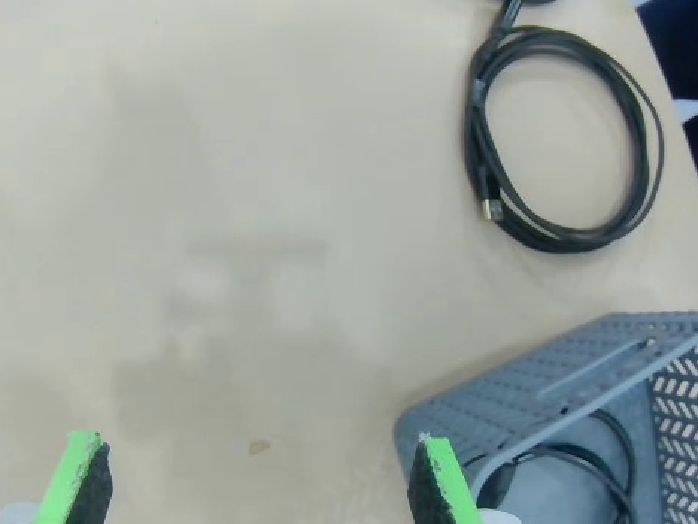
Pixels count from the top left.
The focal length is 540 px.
Prompt: Checking: how far is the surface at (375, 108) from the surface at (264, 20) (millimeters)?
Response: approximately 89 mm

Prompt: How far is the surface at (664, 414) from the surface at (309, 161) (millimeters)?
Response: approximately 318 mm

Prompt: Based on this photo, what's the distance between the surface at (346, 411) and the surface at (557, 326) (millimeters)?
Response: approximately 156 mm

Prompt: What distance is the surface at (309, 161) from the camera at (millimeters)?
Response: approximately 317 mm

Prompt: i need the depth for the surface at (439, 144)
In millimeters, please.
Response: approximately 337 mm

Prompt: Find the distance between the surface at (264, 20) and the camera. In millimeters, please.
Response: approximately 314 mm

Prompt: Tell me the distance between the camera and the surface at (346, 411). In millimeters, please.
Response: approximately 316 mm

